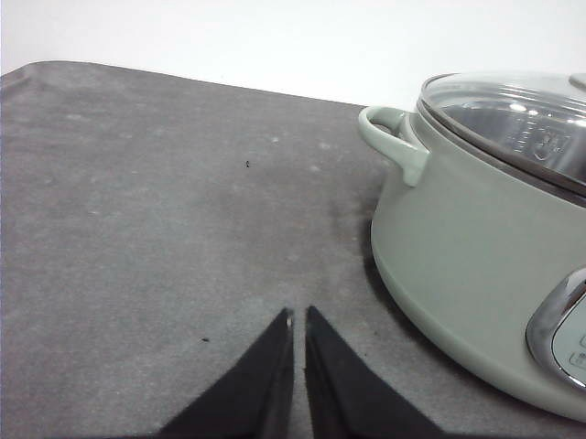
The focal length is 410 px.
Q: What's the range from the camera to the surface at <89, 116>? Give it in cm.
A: Depth: 51.0 centimeters.
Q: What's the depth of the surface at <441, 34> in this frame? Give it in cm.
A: Looks like 68.1 centimeters.
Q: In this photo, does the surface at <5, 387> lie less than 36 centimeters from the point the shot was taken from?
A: Yes.
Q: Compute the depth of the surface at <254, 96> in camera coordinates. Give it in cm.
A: About 68.6 centimeters.
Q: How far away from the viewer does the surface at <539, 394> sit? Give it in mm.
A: About 222 millimeters from the camera.
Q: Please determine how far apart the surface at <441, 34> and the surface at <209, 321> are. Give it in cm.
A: ~62.1 centimeters
